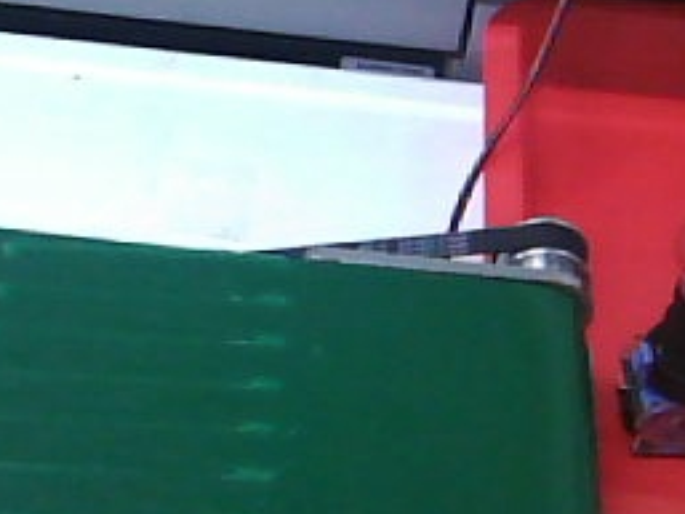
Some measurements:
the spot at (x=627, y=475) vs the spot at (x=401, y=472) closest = spot at (x=401, y=472)
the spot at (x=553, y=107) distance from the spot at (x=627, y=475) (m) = 0.182
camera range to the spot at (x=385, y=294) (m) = 0.356
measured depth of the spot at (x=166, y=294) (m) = 0.348
